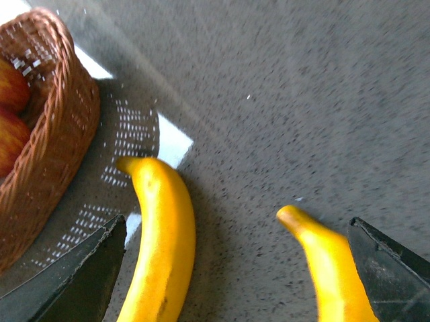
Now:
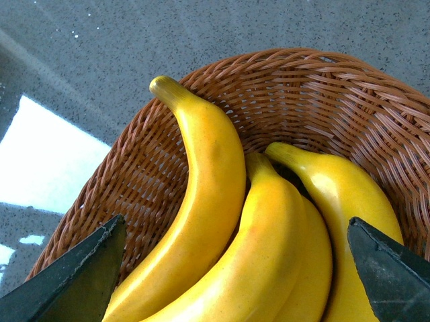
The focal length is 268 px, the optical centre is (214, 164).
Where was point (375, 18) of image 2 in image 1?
out of view
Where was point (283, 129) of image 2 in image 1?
out of view
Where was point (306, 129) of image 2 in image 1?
out of view
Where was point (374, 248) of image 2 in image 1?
on the gripper
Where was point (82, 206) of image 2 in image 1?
out of view
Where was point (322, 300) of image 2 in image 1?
out of view
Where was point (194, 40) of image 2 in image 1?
out of view
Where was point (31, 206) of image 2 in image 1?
out of view
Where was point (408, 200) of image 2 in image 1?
out of view
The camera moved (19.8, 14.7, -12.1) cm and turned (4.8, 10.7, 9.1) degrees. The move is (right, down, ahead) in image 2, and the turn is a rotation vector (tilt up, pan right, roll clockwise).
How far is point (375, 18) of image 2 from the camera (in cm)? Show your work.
Same point in image 1: out of view, so can't triangulate
Estimated depth ≈ 25.0 cm
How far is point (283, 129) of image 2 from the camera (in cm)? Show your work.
Same point in image 1: out of view, so can't triangulate
Estimated depth ≈ 22.2 cm
